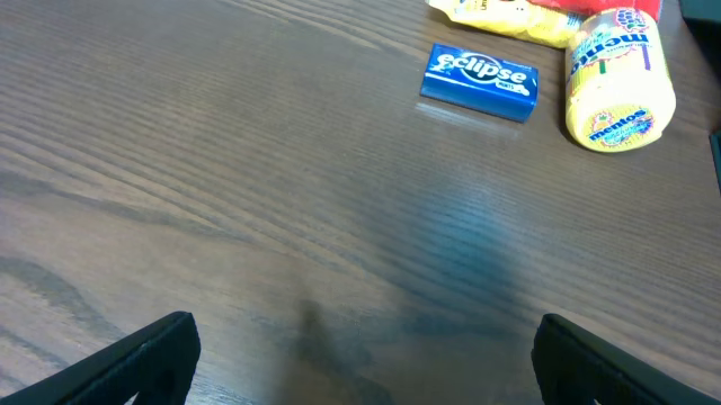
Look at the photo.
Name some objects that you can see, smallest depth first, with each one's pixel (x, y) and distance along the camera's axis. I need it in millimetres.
yellow mentos bottle: [621, 97], 211 mm
blue eclipse gum pack: [469, 79], 244 mm
yellow candy wrapper: [522, 19], 283 mm

